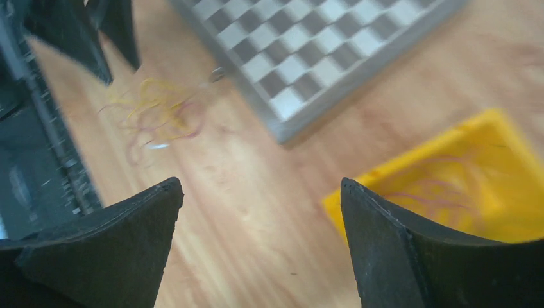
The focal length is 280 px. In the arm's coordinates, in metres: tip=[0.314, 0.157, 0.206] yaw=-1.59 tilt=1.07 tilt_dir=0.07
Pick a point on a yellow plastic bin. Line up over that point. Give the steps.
Yellow plastic bin: pixel (465, 179)
Spot straight below the gripper: (291, 196)
Error right in the picture ≈ 0.196 m
Error up in the picture ≈ 0.017 m
Picture right, in the arm's axes = (cos(yaw), sin(yaw)) = (cos(-1.59), sin(-1.59)) = (-0.019, -1.000)
Picture up, in the arm's axes = (-sin(yaw), cos(yaw)) = (1.000, -0.019)
Move = error right × picture right + error up × picture up = 0.196 × (-0.019, -1.000) + 0.017 × (1.000, -0.019) = (0.013, -0.196) m
Goal = tip + move = (0.314, 0.157) + (0.013, -0.196) = (0.327, -0.039) m
Distance to move = √(0.013² + (-0.196)²) = 0.196 m
Lined up already (within 0.02 m)? 0.196 ≥ 0.02, so no
